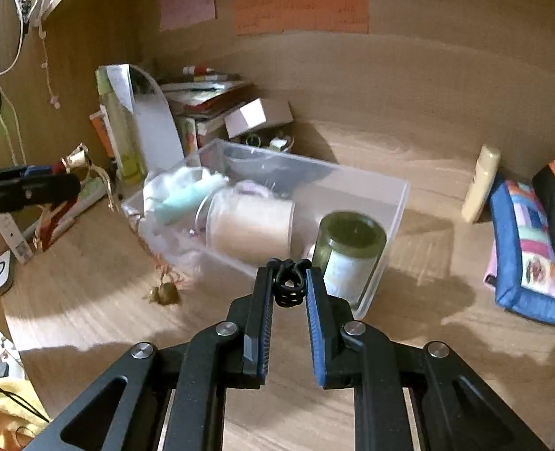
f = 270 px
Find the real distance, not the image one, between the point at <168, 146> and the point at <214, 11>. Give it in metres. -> Around 0.23 m.
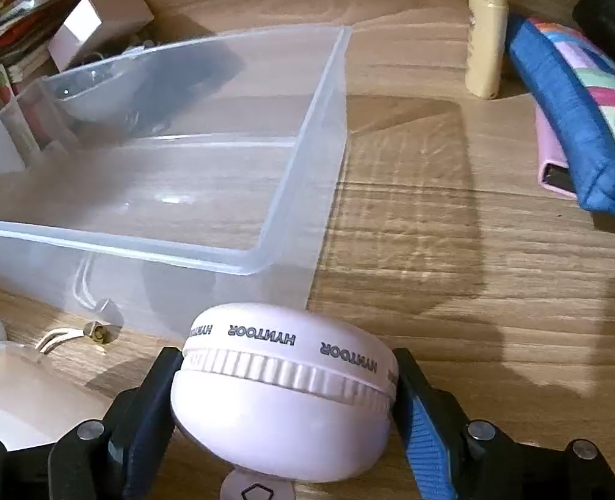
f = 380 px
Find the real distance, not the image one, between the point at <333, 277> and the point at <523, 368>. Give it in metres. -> Around 0.09 m.
